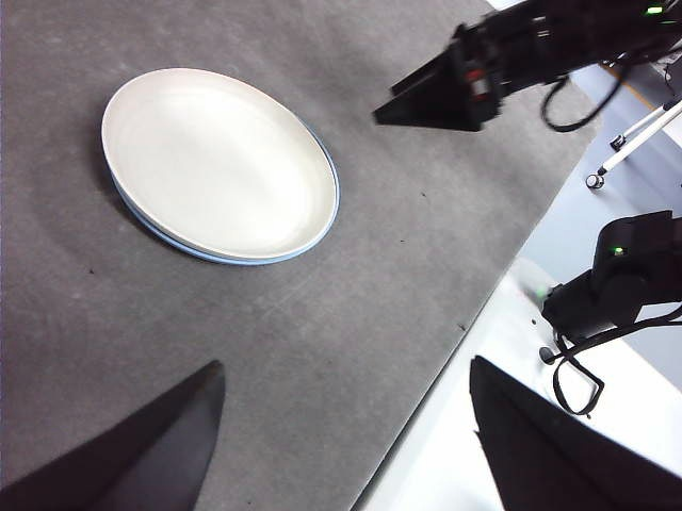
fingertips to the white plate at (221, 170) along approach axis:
33.9 cm
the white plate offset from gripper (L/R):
11.8 cm to the left
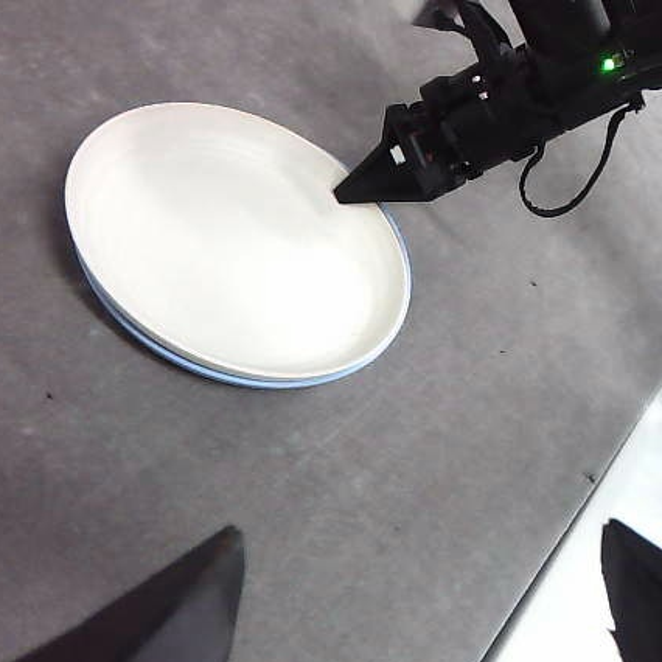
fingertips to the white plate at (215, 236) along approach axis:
33.8 cm
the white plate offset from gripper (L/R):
13.2 cm to the left
